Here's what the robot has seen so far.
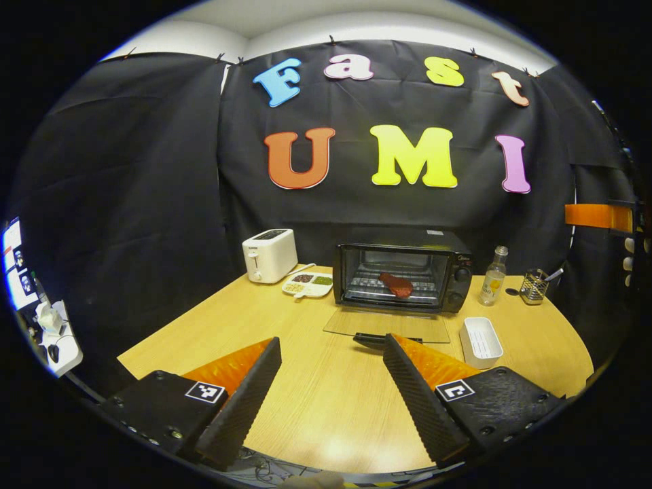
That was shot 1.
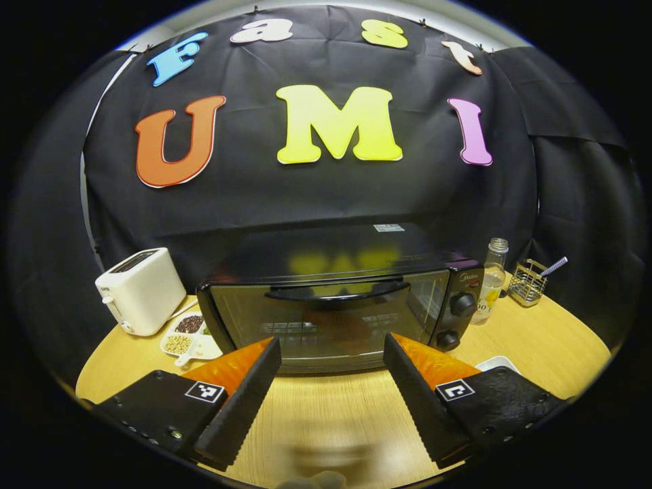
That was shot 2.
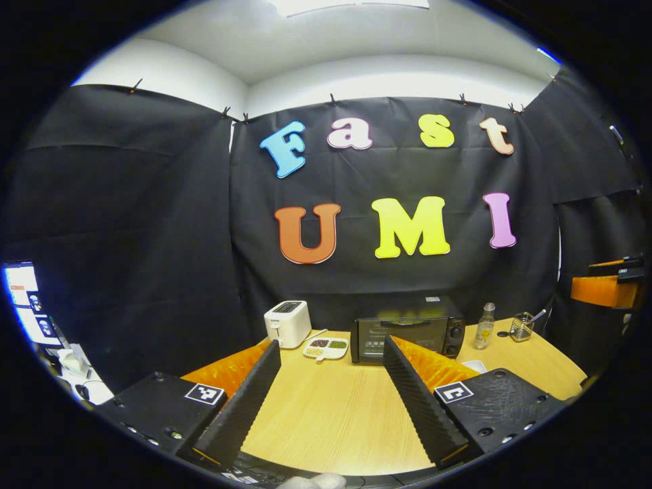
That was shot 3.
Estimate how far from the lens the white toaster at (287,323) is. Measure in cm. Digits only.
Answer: 67.5
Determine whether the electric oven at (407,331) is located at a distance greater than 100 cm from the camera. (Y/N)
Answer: N
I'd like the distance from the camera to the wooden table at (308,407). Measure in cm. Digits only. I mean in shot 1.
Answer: 24.0
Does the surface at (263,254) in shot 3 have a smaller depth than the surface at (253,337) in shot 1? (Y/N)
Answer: N
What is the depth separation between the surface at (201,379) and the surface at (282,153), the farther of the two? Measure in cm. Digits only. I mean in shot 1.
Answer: 72.9
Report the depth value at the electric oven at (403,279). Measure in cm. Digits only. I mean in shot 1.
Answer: 52.5
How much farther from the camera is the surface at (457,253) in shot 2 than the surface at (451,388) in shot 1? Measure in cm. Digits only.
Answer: 16.2
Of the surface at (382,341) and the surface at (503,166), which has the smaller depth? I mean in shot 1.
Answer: surface at (382,341)
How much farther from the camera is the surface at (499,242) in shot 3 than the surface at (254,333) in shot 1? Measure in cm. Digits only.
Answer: 31.7
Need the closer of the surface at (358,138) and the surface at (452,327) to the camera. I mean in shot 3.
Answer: surface at (452,327)
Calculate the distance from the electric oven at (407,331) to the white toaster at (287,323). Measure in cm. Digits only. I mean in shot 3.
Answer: 38.8
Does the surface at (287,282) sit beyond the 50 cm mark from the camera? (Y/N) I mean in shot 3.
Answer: Y
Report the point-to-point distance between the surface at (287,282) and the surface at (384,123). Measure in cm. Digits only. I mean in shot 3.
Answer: 99.8
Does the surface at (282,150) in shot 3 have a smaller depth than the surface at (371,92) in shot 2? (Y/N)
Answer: N
